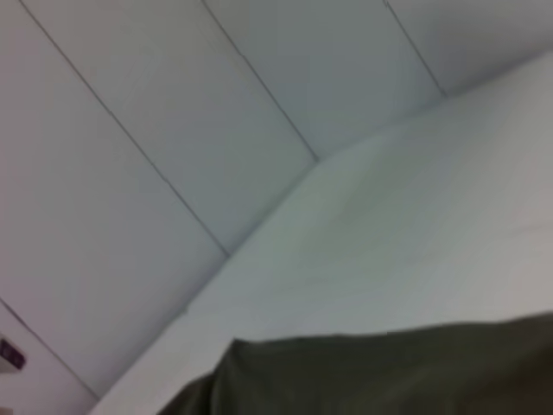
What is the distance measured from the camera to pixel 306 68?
4.343 feet

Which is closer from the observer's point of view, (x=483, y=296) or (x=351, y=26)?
(x=483, y=296)

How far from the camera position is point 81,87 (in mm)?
1082

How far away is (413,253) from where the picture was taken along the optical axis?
2.139 ft

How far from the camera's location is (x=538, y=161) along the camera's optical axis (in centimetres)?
65.5

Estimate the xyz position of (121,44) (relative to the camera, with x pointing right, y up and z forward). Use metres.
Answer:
(-0.351, 0.364, 1.161)

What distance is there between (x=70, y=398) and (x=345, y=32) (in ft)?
3.179

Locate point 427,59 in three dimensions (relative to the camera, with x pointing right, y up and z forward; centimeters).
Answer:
(32.7, 33.8, 118.2)

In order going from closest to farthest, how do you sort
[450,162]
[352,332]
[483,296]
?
[483,296], [352,332], [450,162]

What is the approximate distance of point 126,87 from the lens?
45.06 inches

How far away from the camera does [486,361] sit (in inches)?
15.62

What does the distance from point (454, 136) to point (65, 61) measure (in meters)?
0.778

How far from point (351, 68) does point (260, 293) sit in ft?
2.163

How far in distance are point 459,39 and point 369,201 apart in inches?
18.22

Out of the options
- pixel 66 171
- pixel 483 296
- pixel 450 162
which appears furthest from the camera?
pixel 66 171

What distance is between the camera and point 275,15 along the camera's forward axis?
1.287 m

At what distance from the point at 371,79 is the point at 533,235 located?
81.9 cm

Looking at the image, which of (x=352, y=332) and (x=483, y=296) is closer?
(x=483, y=296)

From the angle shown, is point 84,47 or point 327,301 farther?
point 84,47

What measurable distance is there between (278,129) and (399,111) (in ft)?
1.022

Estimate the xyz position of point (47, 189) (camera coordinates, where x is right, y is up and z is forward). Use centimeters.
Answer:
(-45.1, 3.9, 102.0)

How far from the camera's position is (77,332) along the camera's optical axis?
100.8cm

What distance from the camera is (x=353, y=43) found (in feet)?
4.061
